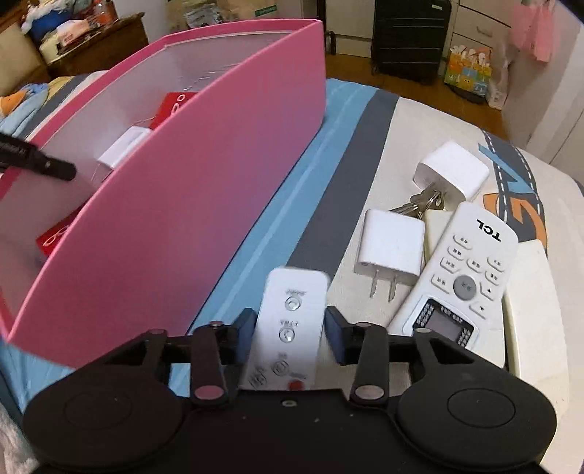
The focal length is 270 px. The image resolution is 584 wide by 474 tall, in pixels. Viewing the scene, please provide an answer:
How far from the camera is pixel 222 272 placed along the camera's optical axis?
0.607 feet

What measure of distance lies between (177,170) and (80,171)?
208 millimetres

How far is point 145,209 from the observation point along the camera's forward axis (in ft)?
0.336

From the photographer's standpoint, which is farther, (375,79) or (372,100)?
(375,79)

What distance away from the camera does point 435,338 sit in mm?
79

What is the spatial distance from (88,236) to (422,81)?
153.1 cm

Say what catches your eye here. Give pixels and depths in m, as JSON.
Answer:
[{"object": "small white remote", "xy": [288, 321], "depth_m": 0.126}]

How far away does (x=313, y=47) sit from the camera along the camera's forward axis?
166mm

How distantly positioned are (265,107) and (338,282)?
12.2 cm

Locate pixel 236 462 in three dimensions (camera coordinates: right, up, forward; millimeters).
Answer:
(-9, -37, 38)

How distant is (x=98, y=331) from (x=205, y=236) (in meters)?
0.080

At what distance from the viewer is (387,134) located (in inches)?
9.71

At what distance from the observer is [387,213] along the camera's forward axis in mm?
176

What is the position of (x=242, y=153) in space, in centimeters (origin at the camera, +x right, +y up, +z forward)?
(-2.7, 5.9, 15.1)

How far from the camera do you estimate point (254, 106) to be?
0.141 m

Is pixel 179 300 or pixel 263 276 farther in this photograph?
pixel 263 276

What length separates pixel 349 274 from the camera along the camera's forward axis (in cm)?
17.7

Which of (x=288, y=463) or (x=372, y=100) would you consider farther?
(x=372, y=100)
